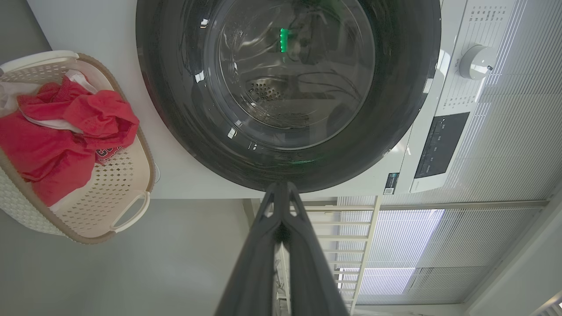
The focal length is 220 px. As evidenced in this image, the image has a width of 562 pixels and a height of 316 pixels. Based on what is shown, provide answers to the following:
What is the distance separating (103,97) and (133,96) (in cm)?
9.0

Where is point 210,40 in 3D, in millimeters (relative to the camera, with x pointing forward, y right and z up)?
(381, -133, 236)

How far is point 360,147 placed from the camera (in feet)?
1.42

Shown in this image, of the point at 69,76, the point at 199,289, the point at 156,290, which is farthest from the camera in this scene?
the point at 199,289

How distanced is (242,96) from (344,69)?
207mm

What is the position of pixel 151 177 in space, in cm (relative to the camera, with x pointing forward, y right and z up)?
(50.1, -31.2, -2.0)

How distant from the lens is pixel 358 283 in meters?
2.30

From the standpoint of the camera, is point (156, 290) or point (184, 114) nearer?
point (184, 114)

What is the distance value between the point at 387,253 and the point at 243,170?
209.5 centimetres

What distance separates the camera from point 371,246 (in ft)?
6.54

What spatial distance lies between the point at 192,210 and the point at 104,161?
0.57 meters

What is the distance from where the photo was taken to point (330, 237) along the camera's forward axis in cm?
194.1

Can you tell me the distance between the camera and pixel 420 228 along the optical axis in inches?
70.73

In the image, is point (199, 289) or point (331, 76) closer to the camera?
point (331, 76)

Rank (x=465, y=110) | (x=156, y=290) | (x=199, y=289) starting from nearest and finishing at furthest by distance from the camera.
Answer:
(x=465, y=110), (x=156, y=290), (x=199, y=289)

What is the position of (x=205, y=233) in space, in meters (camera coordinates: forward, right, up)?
(1.071, -0.389, -0.325)

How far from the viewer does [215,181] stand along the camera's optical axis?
0.55 m

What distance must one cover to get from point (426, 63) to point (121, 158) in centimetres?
64.1

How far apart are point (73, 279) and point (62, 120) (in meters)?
0.35

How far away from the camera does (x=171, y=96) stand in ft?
1.26

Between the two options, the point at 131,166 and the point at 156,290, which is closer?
the point at 131,166

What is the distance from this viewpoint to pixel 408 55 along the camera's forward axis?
329mm

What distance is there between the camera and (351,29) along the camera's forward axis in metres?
0.35
